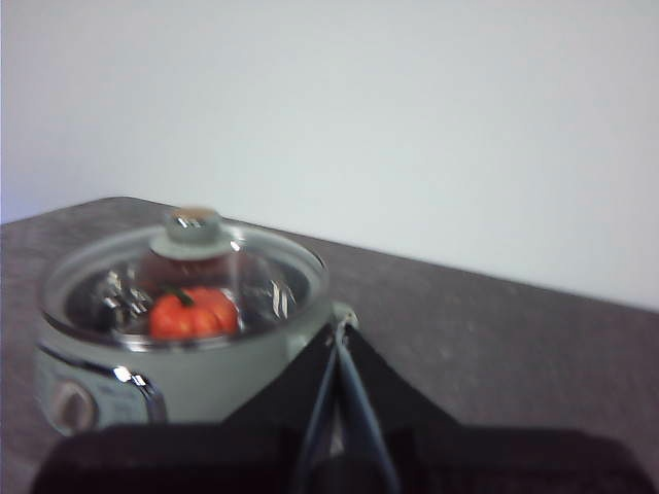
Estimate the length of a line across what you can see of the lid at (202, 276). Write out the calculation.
Actual size: about 24.2 cm
Endpoints: (41, 289), (325, 267)
Size in pixels = sqrt((325 - 41)^2 + (289 - 267)^2) = 285 px
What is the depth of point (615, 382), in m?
0.534
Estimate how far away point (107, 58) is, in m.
0.937
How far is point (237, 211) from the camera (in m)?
0.973
